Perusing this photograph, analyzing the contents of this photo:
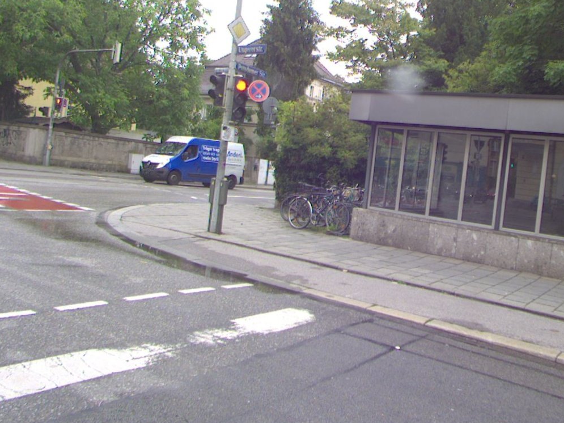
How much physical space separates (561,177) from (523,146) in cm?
116

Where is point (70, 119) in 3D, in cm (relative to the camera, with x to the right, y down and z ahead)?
(-1094, -472, 3125)

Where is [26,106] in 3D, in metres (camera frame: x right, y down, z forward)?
(-14.12, -5.71, 33.65)

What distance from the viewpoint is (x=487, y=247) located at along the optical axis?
10.0m

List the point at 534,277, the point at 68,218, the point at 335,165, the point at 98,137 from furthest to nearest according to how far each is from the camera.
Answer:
the point at 98,137 > the point at 335,165 > the point at 68,218 > the point at 534,277

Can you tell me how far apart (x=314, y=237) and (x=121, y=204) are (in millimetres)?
6371

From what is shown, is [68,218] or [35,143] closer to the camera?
[68,218]

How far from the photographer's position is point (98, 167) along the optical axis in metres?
31.7

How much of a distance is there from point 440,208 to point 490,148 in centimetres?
206

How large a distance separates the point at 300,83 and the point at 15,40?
24106 millimetres

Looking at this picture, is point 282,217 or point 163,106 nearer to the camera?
point 282,217

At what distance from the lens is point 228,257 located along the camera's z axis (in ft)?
29.9

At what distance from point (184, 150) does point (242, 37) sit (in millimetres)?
18880

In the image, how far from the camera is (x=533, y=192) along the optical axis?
1323 centimetres

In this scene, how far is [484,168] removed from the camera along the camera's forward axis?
1402 cm

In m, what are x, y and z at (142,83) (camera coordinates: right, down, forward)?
(-7.55, -6.83, 32.09)

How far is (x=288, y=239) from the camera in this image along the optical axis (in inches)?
449

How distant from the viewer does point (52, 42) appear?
30146mm

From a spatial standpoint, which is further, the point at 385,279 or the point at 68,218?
the point at 68,218

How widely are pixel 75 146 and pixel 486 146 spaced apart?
2308 cm

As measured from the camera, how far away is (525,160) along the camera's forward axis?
43.8 feet

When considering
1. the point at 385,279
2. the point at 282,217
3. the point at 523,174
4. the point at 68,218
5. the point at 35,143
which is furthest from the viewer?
the point at 35,143

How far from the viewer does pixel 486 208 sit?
13.9m
